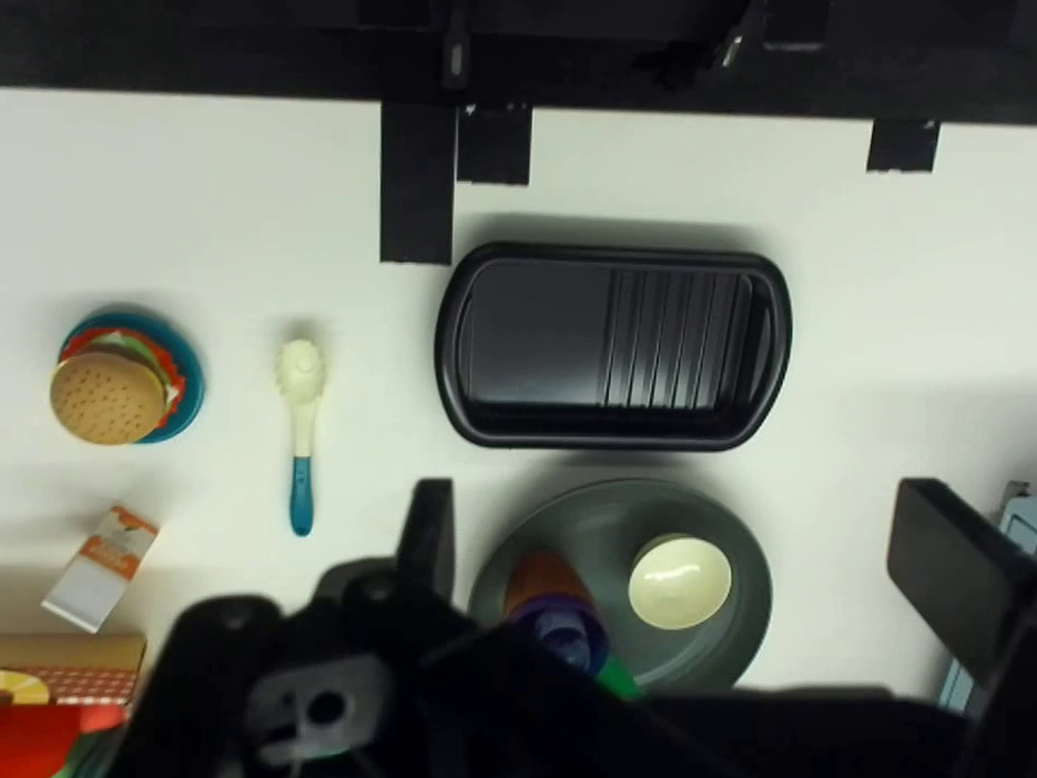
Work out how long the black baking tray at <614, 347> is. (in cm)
25.6 centimetres
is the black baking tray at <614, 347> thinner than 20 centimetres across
Yes
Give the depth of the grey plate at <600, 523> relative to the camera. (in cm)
65.3 centimetres
